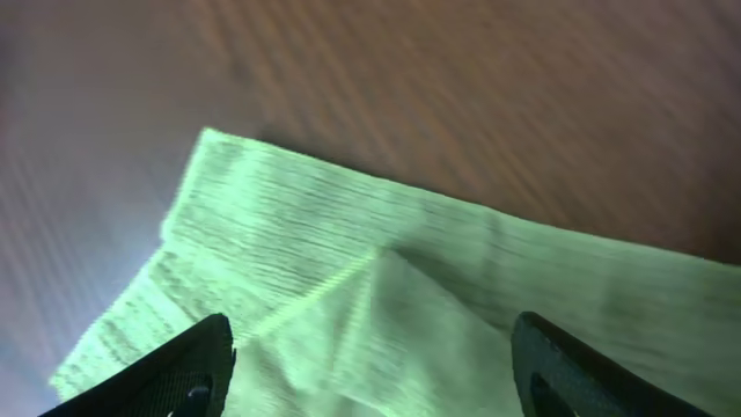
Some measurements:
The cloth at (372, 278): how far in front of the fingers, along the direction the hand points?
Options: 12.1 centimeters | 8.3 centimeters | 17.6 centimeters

8.3 centimeters

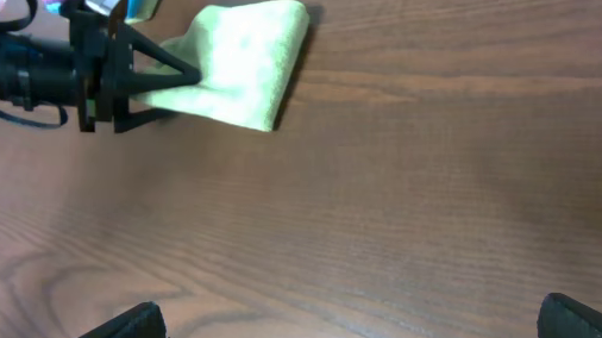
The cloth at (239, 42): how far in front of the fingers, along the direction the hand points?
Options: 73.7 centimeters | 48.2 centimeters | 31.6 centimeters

31.6 centimeters

